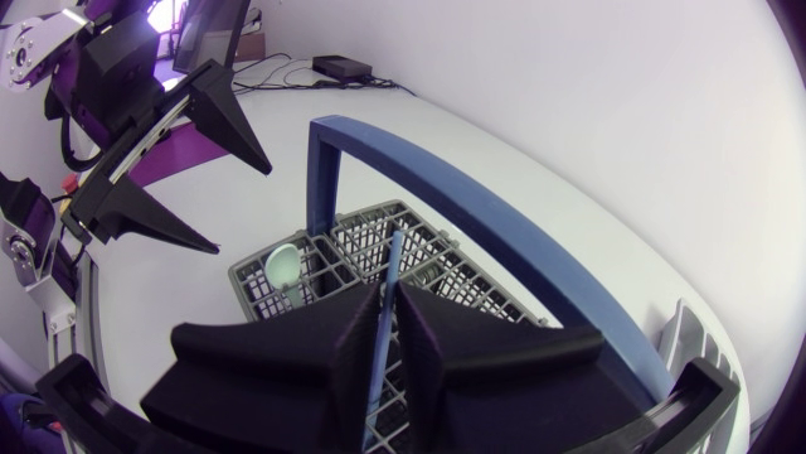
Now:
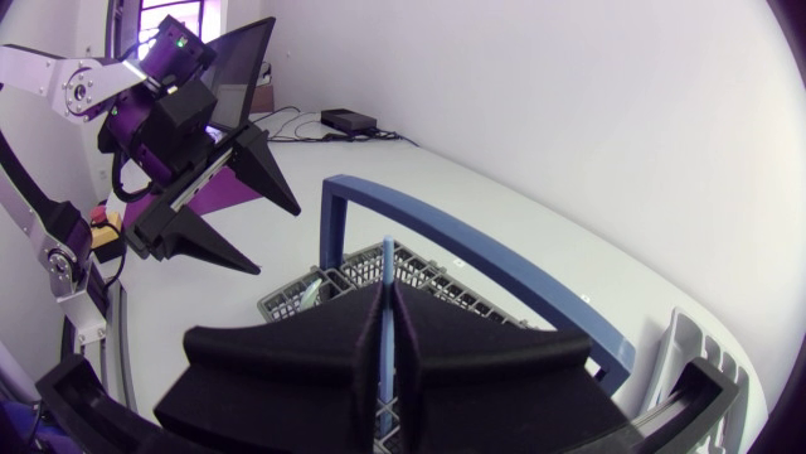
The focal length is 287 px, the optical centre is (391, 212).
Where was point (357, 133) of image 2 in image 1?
[350, 80]
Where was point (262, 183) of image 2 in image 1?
[225, 136]
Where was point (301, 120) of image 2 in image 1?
[291, 67]
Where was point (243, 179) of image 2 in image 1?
[204, 132]
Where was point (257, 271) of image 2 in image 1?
[215, 251]
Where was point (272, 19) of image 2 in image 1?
out of view
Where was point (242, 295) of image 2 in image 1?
[213, 267]
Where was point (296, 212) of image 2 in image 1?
[267, 170]
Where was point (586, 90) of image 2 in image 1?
[602, 52]
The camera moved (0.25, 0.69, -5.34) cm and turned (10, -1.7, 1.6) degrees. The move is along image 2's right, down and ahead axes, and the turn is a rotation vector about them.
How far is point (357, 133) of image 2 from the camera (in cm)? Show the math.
Match in image 1: (350, 80)
Lens distortion: too large to triangulate
Depth: about 100.8 cm
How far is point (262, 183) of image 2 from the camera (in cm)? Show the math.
Match in image 1: (225, 136)
Lens distortion: too large to triangulate
Depth: about 24.0 cm
